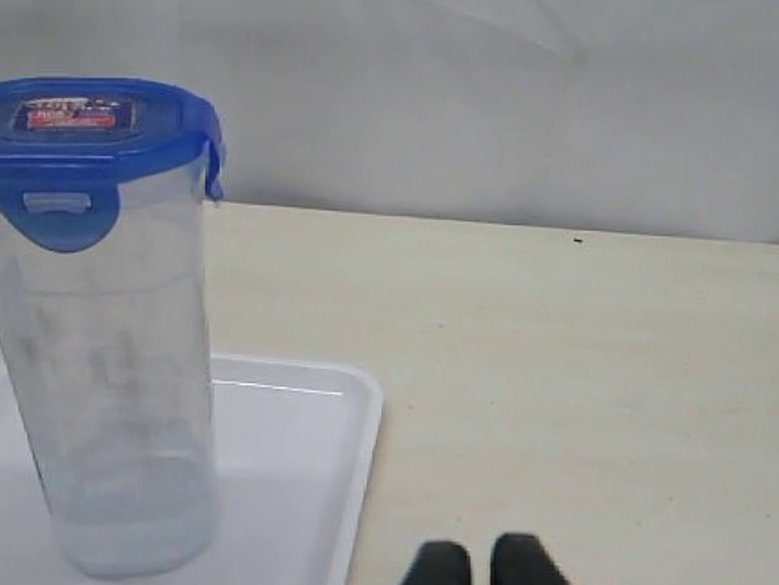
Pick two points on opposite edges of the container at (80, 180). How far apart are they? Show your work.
True size ≈ 18.6 cm
Edge pixels: (68, 79), (68, 558)
Size in the image = 558 - 79 = 479 px
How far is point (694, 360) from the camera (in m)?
0.548
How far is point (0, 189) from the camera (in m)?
0.257
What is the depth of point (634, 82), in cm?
63.9
